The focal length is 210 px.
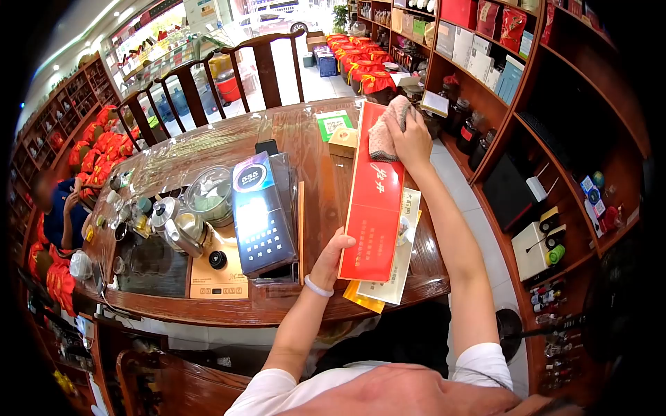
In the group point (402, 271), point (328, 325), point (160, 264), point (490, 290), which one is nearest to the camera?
point (490, 290)

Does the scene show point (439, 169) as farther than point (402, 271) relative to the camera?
Yes

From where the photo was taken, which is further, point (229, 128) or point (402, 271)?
point (229, 128)

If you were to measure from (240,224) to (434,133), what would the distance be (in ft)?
5.47

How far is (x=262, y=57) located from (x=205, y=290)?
118.9 centimetres

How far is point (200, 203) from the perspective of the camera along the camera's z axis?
0.52m

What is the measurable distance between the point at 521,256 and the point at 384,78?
1705 millimetres

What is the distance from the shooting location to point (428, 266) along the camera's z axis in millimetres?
458

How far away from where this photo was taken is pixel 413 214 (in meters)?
0.46

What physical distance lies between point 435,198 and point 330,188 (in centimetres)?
32.0

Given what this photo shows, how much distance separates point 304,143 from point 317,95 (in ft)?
5.40

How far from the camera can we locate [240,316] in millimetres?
416

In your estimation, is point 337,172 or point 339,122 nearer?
point 337,172

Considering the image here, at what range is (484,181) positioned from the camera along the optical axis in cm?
122.7

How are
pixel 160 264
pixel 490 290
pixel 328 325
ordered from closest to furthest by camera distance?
pixel 490 290, pixel 160 264, pixel 328 325

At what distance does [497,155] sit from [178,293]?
5.493 feet

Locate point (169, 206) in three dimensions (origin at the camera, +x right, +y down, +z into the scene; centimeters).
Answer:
(-43.6, -0.3, 45.1)

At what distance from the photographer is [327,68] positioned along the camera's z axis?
219.6 cm

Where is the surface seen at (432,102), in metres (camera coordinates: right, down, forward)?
(0.769, -0.801, 1.338)

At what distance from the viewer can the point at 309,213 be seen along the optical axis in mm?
556

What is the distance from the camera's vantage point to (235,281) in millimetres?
486

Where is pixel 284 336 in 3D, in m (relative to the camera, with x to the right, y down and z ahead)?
(-0.091, 0.249, 0.351)

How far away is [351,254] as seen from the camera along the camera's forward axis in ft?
1.17
